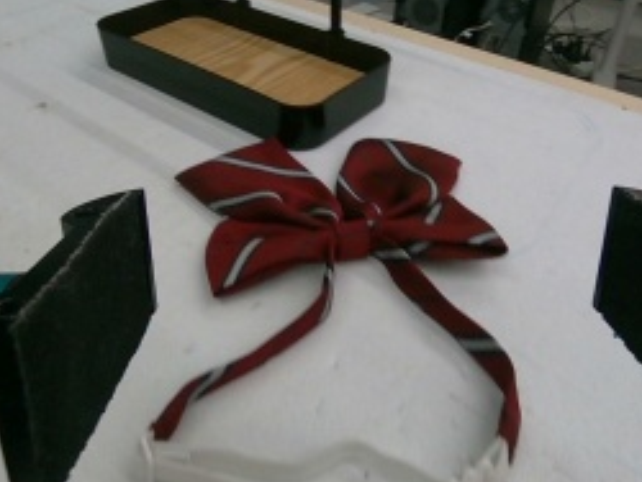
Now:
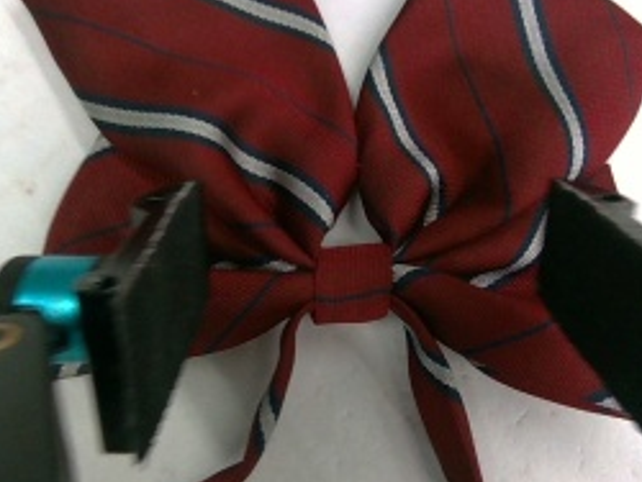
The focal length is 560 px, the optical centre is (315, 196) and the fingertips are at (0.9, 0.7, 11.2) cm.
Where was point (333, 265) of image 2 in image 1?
[342, 226]
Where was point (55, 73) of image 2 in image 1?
[193, 205]
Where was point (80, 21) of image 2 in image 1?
[207, 179]
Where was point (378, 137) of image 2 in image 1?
[346, 198]
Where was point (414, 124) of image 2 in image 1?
[360, 192]
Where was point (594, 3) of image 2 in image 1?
[425, 149]
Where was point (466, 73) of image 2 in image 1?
[378, 174]
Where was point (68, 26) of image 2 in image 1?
[200, 182]
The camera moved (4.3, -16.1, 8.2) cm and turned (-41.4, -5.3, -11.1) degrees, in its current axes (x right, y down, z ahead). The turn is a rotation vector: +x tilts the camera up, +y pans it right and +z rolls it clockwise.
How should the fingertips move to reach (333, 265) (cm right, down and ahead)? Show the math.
Same point in image 1: (342, 226)
Lens distortion: small
With the camera's turn undone = (342, 226) rotated by (41.4, 5.3, 11.1) degrees = (451, -233)
Parallax in y = -233 − 265 = -498 px
Pixels from centre = -233 − 196 = -429 px
Depth = (focal length × move down − pixels from centre × move ahead) / parallax = (560 × (-16.1) − (-429) × 8.2) / (-498) = (-9016 − (-3517.8)) / (-498) = -5498.2 / (-498) = 11.0 cm
Right of the camera = (x − centre x) × depth / focal length = (333 − 315) × 11.0 / 560 = 0.4 cm
Down from the camera = (y − centre y) × depth / focal length = (265 − 196) × 11.0 / 560 = 1.4 cm
Offset = (right, down, depth) − fingertips = (0.4, 1.4, 11.0) − (0.9, 0.7, 11.2) = (-0.5, 0.7, -0.2) cm
Would closing now pinch that exact spot? yes
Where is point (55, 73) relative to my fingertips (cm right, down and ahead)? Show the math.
Same point in image 1: (193, 205)
Lens distortion: small
With the camera's turn undone = (193, 205) rotated by (41.4, 5.3, 11.1) degrees = (267, -305)
Parallax in y = -305 − 73 = -378 px
Pixels from centre = -305 − 196 = -501 px
Depth = (focal length × move down − pixels from centre × move ahead) / parallax = (560 × (-16.1) − (-501) × 8.2) / (-378) = (-9016 − (-4108.2)) / (-378) = -4907.8 / (-378) = 13.0 cm
Right of the camera = (x − centre x) × depth / focal length = (55 − 315) × 13.0 / 560 = -6.0 cm
Down from the camera = (y − centre y) × depth / focal length = (73 − 196) × 13.0 / 560 = -2.9 cm
Offset = (right, down, depth) − fingertips = (-6.0, -2.9, 13.0) − (0.9, 0.7, 11.2) = (-6.9, -3.6, 1.8) cm
Would closing now pinch that exact spot? no
